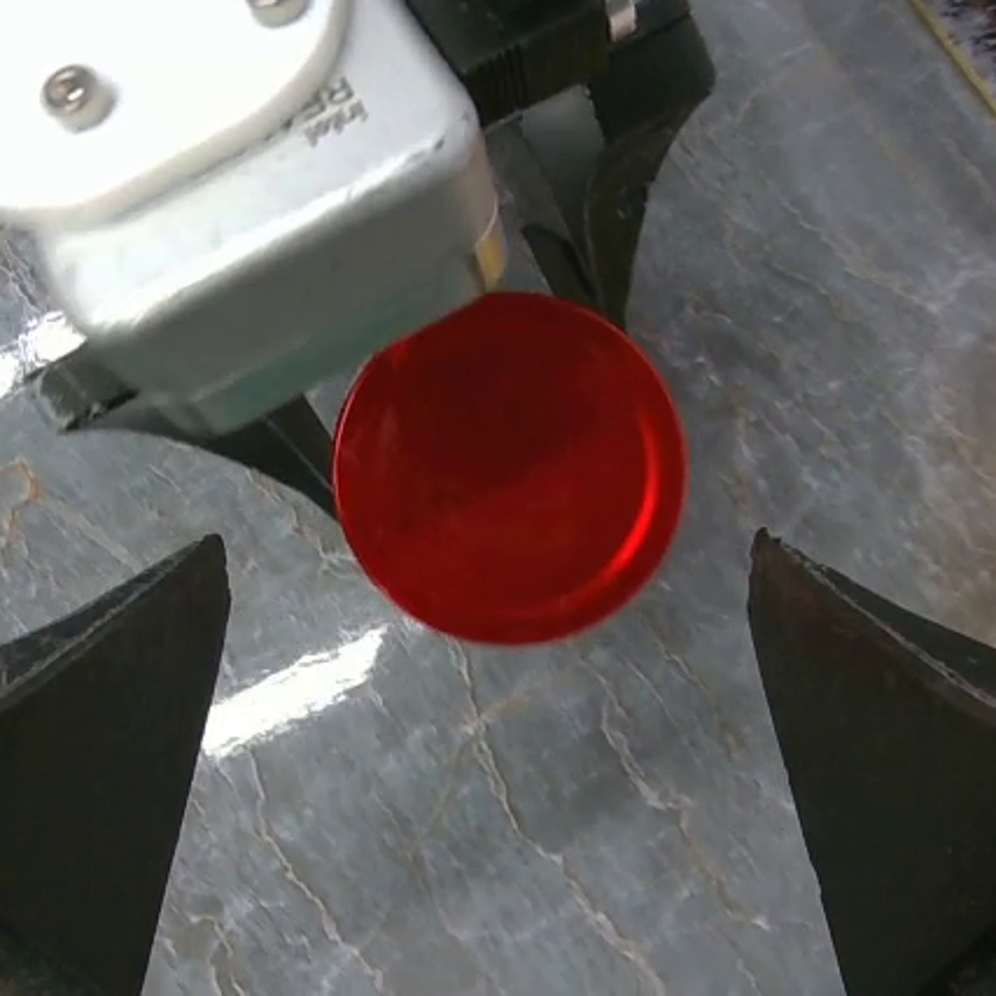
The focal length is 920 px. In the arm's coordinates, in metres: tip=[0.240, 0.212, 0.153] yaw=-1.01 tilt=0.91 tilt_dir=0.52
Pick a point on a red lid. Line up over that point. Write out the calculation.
Red lid: at (511, 446)
Going straight down, the gripper lands at: (485, 560)
Offset right in the image ≈ 0.006 m
Offset up in the image ≈ 0.020 m
Image right, in the arm's axes = (cos(yaw), sin(yaw)) = (cos(-1.01), sin(-1.01)) = (0.532, -0.847)
Image up, in the arm's axes = (-sin(yaw), cos(yaw)) = (0.847, 0.532)
Move = offset right × image right + offset up × image up = 0.006 × (0.532, -0.847) + 0.020 × (0.847, 0.532) = (0.020, 0.006) m
Goal = tip + move = (0.240, 0.212) + (0.020, 0.006) = (0.260, 0.218) m
Length of the move = √(0.020² + 0.006²) = 0.021 m
Lined up before the move (within 0.02 m)? 0.021 ≥ 0.02, so no
